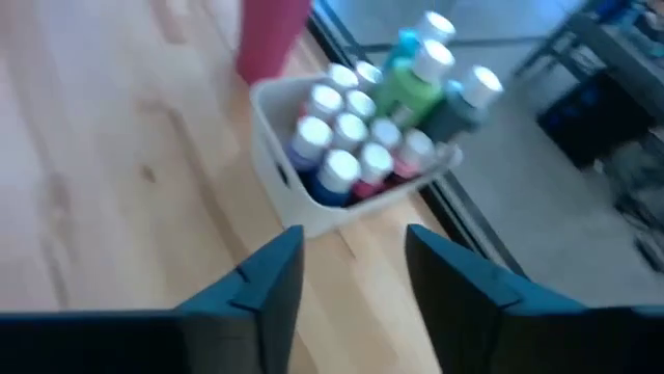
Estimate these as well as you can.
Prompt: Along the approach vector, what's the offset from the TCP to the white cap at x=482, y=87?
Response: Roughly 195 mm.

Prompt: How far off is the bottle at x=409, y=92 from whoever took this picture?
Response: Roughly 286 mm.

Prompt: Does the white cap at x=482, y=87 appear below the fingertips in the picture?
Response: No.

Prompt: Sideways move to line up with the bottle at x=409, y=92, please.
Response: 56 mm right.

